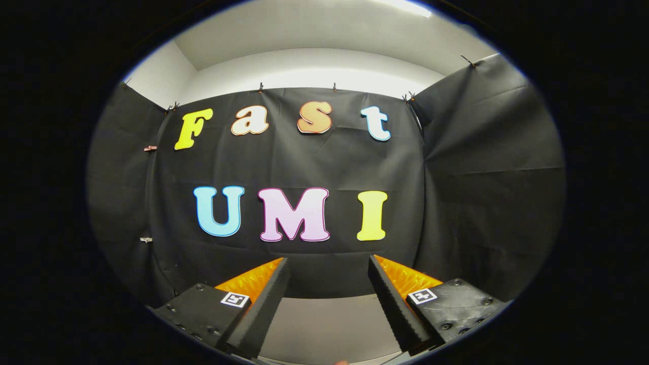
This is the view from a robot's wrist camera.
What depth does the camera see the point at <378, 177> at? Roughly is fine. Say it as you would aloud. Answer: eighty-four centimetres
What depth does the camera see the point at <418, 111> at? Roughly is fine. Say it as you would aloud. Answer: eighty-eight centimetres
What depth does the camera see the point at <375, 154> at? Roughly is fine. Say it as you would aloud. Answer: eighty-five centimetres
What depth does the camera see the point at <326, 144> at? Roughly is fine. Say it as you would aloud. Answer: eighty-two centimetres
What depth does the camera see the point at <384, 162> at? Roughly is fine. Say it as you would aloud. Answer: eighty-six centimetres
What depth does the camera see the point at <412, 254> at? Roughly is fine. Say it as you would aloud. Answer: eighty-one centimetres
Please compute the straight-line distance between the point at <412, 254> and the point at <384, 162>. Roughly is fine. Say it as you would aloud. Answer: sixty-six centimetres
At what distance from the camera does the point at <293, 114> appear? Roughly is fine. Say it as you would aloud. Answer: eighty-one centimetres
